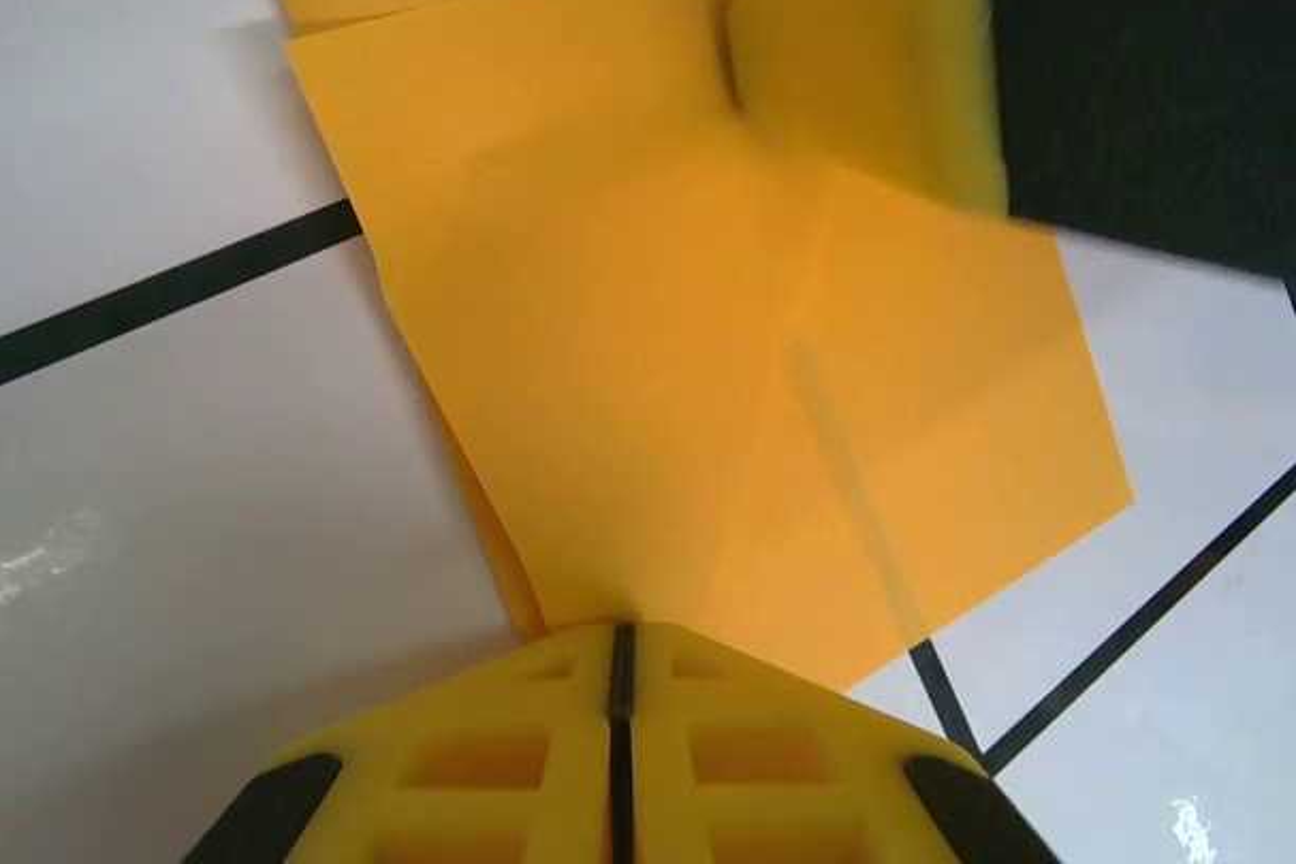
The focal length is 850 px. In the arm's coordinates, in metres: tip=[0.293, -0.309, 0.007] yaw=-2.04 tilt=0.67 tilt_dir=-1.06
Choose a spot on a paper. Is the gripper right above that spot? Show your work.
Paper: pixel (771, 404)
Going straight down, the gripper lands at: (614, 659)
Error right in the image ≈ 0.021 m
Error up in the image ≈ 0.029 m
Image right, in the arm's axes = (cos(yaw), sin(yaw)) = (cos(-2.04), sin(-2.04)) = (-0.452, -0.892)
Image up, in the arm's axes = (-sin(yaw), cos(yaw)) = (0.892, -0.452)
Move = error right * image right + error up * image up = 0.021 * (-0.452, -0.892) + 0.029 * (0.892, -0.452) = (0.016, -0.032) m
Target = tip + move = (0.293, -0.309) + (0.016, -0.032) = (0.309, -0.341) m
Length of the move = sqrt(0.016^2 + (-0.032)^2) = 0.036 m
Lined up (within 0.02 m)? 0.036 >= 0.02, so no
